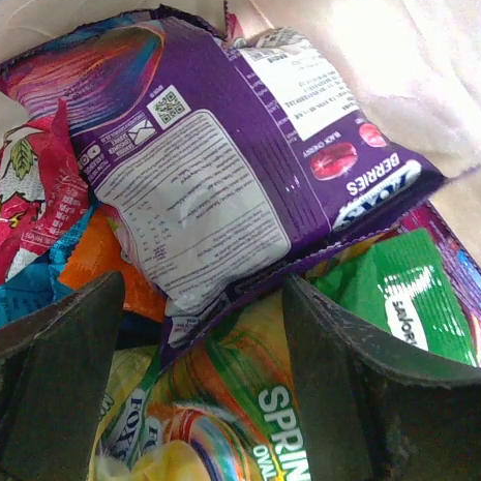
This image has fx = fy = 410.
If you read the image row by row starting at the top edge, which of the orange packet @ column 96, row 256 or the purple packet @ column 236, row 162 comes up first?
=> the purple packet
A curtain is lowered over the photo from its top edge. Which of the orange packet @ column 96, row 256 or the purple packet @ column 236, row 162 gets covered first?
=> the purple packet
If you walked around to the far side and faced the camera, would the orange packet @ column 96, row 256 be on your right or left relative to the purple packet @ column 236, row 162?
=> right
If this photo were flipped top to bottom, would the orange packet @ column 96, row 256 appear to the left or right of the purple packet @ column 236, row 162?
=> left
